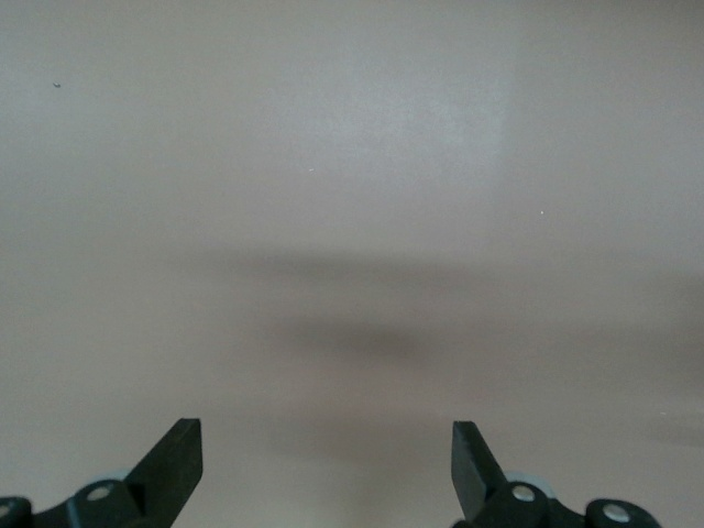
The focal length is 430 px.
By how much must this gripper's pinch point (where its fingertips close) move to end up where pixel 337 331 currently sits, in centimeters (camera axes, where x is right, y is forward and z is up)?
(-1.3, 37.2, -1.7)

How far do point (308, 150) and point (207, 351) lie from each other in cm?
28.6

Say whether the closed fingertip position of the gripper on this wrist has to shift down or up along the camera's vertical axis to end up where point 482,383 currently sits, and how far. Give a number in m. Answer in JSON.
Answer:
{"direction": "down", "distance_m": 0.083}

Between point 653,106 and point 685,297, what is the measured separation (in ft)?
0.748

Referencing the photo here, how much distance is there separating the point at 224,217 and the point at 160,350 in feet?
0.651

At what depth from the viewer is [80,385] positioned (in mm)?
568

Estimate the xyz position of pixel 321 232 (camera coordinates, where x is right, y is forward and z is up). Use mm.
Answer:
(-40, 512, 43)

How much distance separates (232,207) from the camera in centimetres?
51.1

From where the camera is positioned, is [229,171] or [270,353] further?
[270,353]

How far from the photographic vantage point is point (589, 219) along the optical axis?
1.621 ft

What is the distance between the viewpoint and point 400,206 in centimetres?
50.2

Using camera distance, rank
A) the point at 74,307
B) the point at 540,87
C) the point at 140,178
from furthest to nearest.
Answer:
the point at 74,307 → the point at 140,178 → the point at 540,87

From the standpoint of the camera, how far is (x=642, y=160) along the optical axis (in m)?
0.478

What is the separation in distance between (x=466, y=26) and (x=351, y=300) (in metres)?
0.334

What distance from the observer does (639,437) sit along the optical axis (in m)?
0.546

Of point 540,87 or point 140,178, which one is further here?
point 140,178

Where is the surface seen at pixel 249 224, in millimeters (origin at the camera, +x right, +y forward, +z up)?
(-128, 514, 53)

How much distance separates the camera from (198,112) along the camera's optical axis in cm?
49.1

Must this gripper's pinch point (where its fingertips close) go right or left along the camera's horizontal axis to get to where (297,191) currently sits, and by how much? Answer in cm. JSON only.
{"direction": "left", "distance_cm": 5.8}

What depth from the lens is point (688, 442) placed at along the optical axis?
0.544 m

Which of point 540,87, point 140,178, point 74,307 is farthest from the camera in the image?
point 74,307

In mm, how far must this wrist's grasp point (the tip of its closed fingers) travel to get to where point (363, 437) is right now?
431

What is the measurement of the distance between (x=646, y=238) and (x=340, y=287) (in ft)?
1.198

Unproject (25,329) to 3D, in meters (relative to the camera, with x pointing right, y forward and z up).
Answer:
(-0.433, 0.555, -0.080)

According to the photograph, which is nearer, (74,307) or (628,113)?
(628,113)

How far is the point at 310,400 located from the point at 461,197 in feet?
1.048

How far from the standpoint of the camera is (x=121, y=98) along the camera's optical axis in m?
0.492
